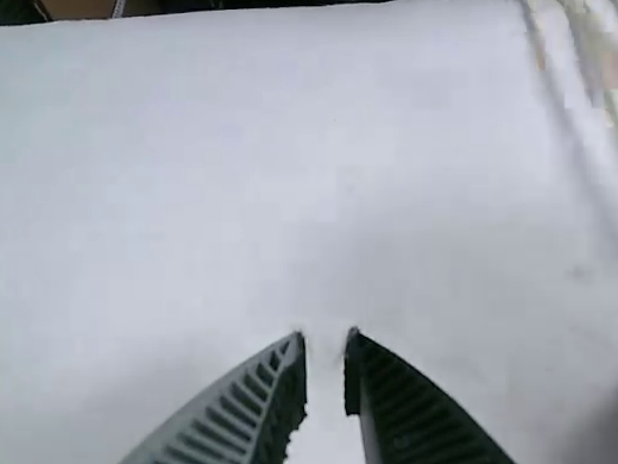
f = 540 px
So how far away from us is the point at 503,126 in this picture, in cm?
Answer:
I'd estimate 27.0 centimetres.
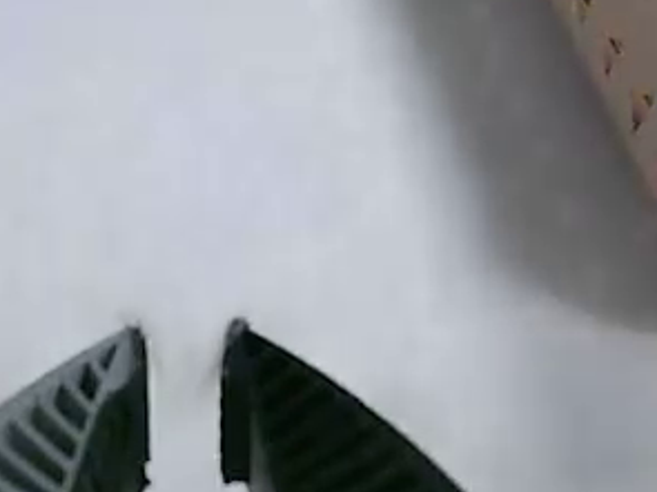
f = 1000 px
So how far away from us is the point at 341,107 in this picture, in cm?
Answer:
I'd estimate 25.5 centimetres.
